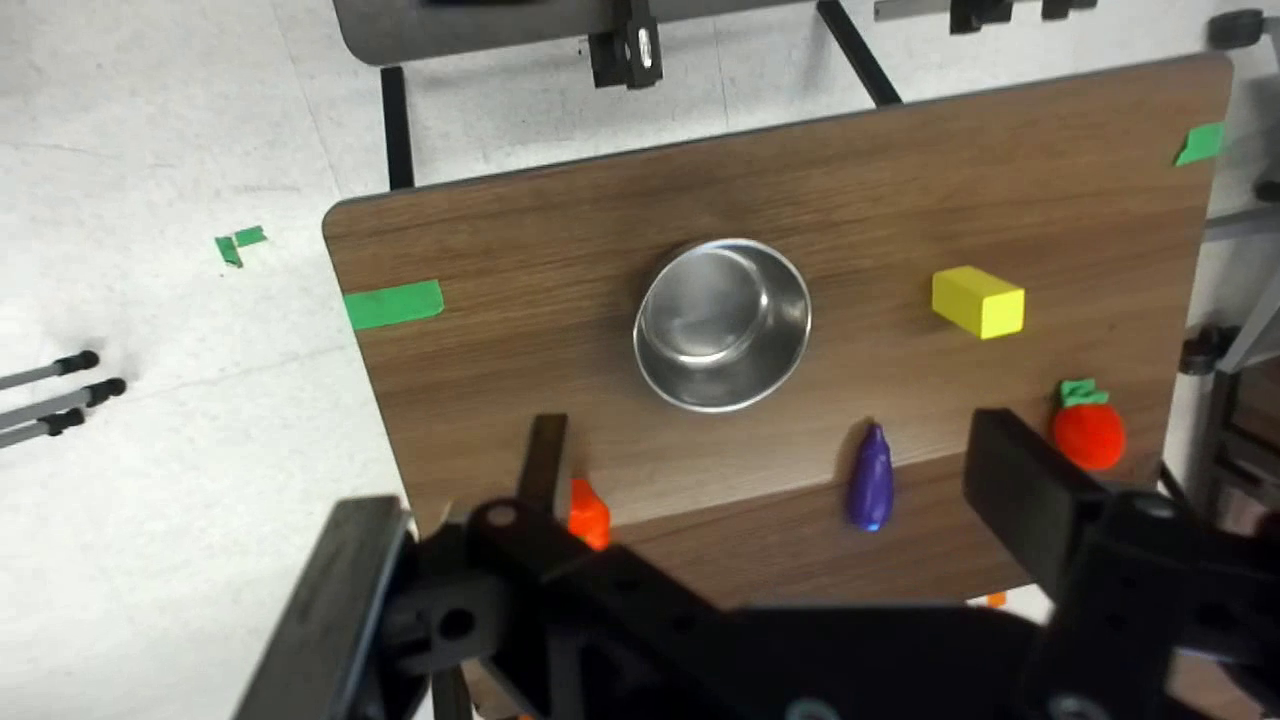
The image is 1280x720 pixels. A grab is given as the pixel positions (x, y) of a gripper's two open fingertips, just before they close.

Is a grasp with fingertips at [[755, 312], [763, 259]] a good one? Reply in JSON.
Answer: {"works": false, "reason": "too_narrow"}

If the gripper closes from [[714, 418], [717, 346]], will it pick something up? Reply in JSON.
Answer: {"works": true}

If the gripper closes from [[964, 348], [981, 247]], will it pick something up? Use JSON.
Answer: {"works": true}

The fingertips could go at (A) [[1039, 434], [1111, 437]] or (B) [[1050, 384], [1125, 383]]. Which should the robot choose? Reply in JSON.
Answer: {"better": "A", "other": "slips"}

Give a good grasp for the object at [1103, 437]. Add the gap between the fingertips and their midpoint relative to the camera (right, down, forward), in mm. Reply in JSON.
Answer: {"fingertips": [[1038, 444], [1127, 401]], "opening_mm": 80, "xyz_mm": [359, 49, 598]}

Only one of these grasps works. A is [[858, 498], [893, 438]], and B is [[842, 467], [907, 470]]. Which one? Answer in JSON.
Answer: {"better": "B", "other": "finger_hits_object"}

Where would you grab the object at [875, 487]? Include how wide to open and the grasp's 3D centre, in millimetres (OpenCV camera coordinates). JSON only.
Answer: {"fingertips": [[843, 484], [899, 479]], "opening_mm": 50, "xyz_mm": [188, 98, 604]}

